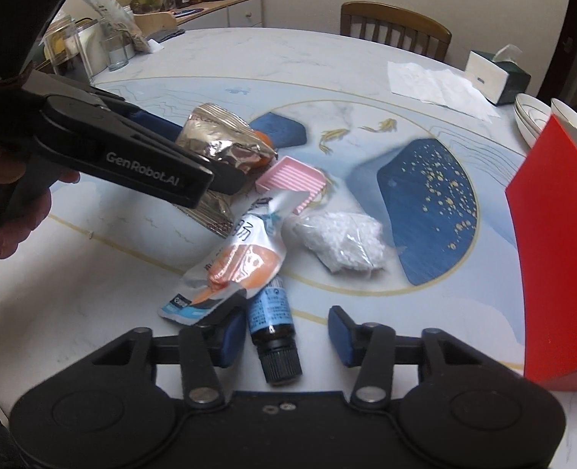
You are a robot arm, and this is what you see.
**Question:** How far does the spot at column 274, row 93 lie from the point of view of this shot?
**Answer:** 33.2 centimeters

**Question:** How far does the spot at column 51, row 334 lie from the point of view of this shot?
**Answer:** 15.4 centimeters

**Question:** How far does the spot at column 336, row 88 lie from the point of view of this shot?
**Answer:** 34.5 centimeters

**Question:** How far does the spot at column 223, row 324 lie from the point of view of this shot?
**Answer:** 10.5 centimeters

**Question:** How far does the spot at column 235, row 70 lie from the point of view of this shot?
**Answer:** 38.5 centimeters

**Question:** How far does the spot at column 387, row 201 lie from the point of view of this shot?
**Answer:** 22.6 centimeters

